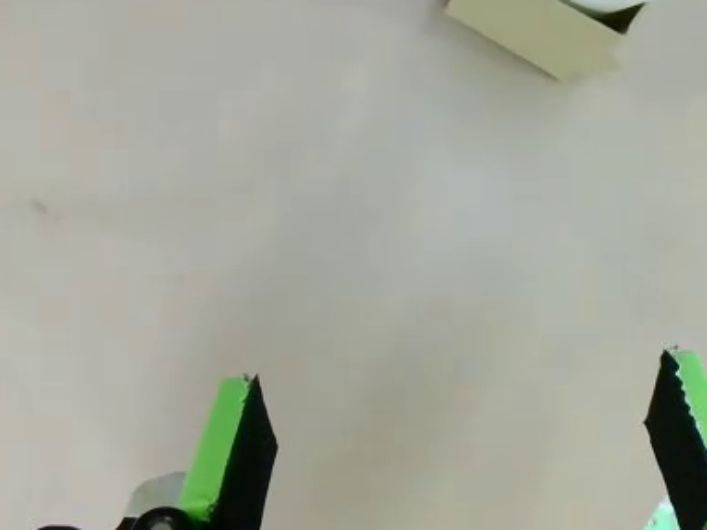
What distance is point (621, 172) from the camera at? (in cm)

38.4

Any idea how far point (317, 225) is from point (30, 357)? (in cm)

19.2

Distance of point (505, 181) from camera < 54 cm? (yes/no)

Yes.

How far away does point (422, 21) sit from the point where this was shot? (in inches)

14.5

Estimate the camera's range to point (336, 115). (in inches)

14.6

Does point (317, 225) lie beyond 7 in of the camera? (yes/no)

Yes.

